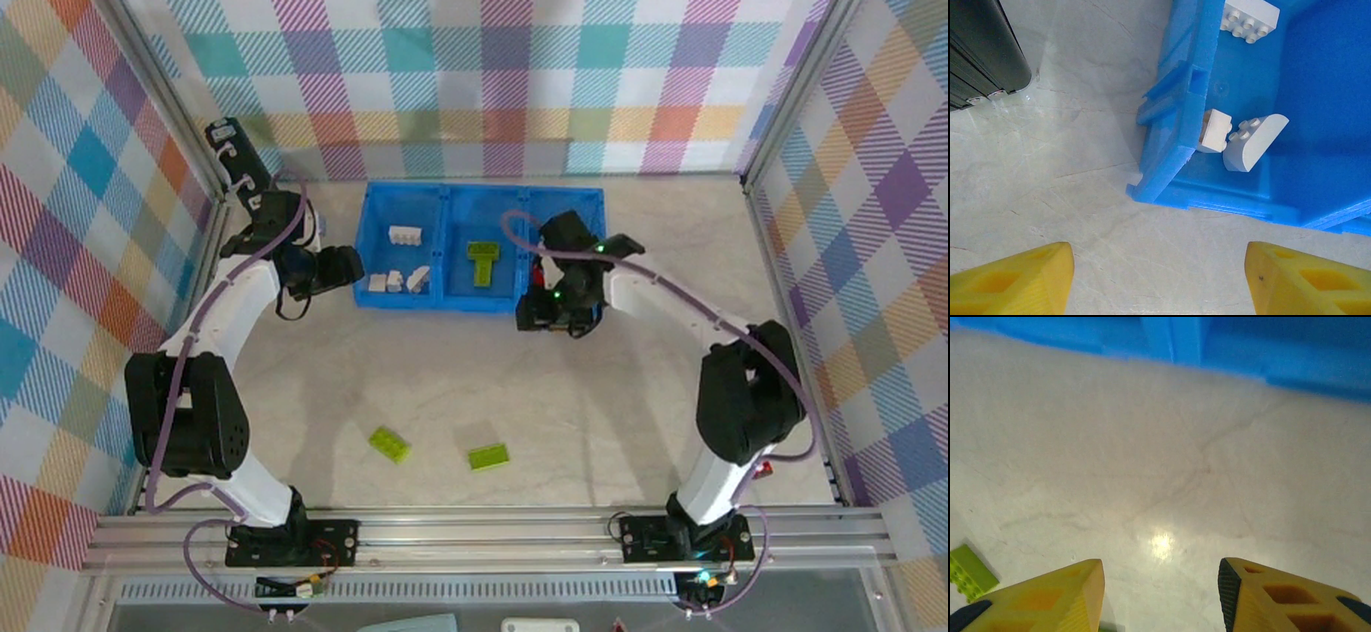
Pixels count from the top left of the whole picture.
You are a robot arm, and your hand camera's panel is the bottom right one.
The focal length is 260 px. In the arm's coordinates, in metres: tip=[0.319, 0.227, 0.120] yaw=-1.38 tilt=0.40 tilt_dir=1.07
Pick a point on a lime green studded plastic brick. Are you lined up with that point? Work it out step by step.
Lime green studded plastic brick: pixel (970, 571)
Going straight down, the gripper lands at: (1205, 493)
Offset right in the image ≈ -0.258 m
Offset up in the image ≈ -0.109 m
Image right, in the arm's axes = (cos(yaw), sin(yaw)) = (cos(-1.38), sin(-1.38)) = (0.190, -0.982)
Image up, in the arm's axes = (-sin(yaw), cos(yaw)) = (0.982, 0.190)
Move = offset right * image right + offset up * image up = -0.258 * (0.190, -0.982) + (-0.109) * (0.982, 0.190) = (-0.156, 0.233) m
New position = tip + move = (0.319, 0.227) + (-0.156, 0.233) = (0.163, 0.460) m
Distance to move = sqrt((-0.156)^2 + 0.233^2) = 0.280 m
Lined up (within 0.02 m)? 0.280 >= 0.02, so no
